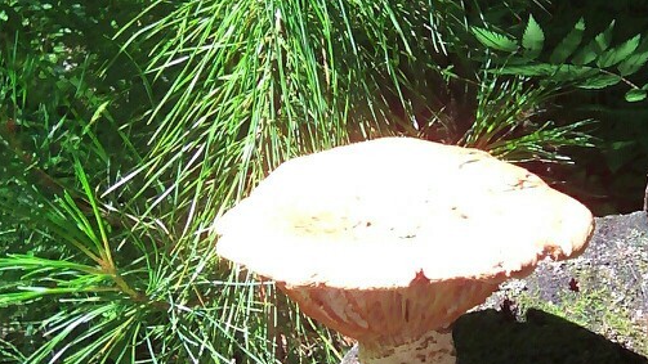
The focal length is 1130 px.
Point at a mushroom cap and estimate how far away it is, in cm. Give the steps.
Location: (400, 233)
Edge pixels: (219, 241), (593, 223)
Size in the image = √((593 - 219)² + (241 - 223)²) = 374 px
Physical size ≈ 12.2 cm
Distance from the camera = focal length × physical size / size in the image = 1130 × 12.2 / 374 = 36.9 cm
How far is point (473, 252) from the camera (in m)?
0.339
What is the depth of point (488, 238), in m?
0.344
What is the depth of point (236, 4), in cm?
46.6
